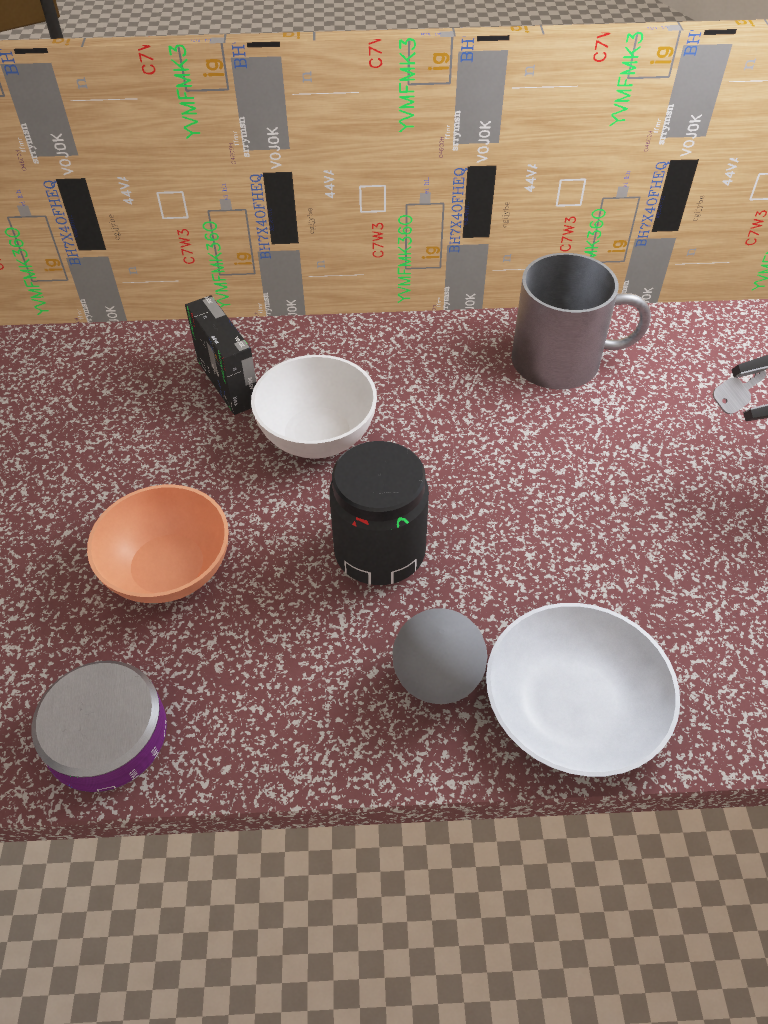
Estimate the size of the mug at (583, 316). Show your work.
Real size: about 11.9 cm
Edge pixels: (573, 387), (592, 258)
Apparent size = sqrt((592 - 573)^2 + (387 - 258)^2) = 130 px
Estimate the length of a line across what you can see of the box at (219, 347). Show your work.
Real size: about 10.0 cm
Edge pixels: (190, 303), (251, 395)
Apparent size = sqrt((251 - 190)^2 + (395 - 303)^2) = 110 px
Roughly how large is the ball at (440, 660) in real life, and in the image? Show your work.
Real size: about 6.4 cm
Edge pixels: (440, 608), (440, 703)
Apparent size = 703 - 608 = 95 px
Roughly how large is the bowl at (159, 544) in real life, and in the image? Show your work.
Real size: about 10.6 cm
Edge pixels: (88, 544), (227, 544)
Apparent size = 227 - 88 = 139 px
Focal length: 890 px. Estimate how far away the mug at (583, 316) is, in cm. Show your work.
Distance = focal length * real size / apparent size = 890 * 11.9 / 130 = 81.5 cm
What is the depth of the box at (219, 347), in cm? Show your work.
Distance = focal length * real size / apparent size = 890 * 10.0 / 110 = 80.9 cm
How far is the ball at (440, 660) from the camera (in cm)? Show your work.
Distance = focal length * real size / apparent size = 890 * 6.4 / 95 = 60.0 cm
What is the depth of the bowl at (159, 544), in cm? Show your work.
Distance = focal length * real size / apparent size = 890 * 10.6 / 139 = 67.9 cm
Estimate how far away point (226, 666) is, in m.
0.664
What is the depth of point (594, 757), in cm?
60.9
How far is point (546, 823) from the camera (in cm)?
147.2
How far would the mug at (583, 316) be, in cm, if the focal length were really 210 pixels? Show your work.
Distance = focal length * real size / apparent size = 210 * 11.9 / 130 = 19.2 cm
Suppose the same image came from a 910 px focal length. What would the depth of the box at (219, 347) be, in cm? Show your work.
Distance = focal length * real size / apparent size = 910 * 10.0 / 110 = 82.7 cm
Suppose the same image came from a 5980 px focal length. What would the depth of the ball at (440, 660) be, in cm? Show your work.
Distance = focal length * real size / apparent size = 5980 * 6.4 / 95 = 402.9 cm
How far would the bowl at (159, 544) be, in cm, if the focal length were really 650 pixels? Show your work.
Distance = focal length * real size / apparent size = 650 * 10.6 / 139 = 49.6 cm
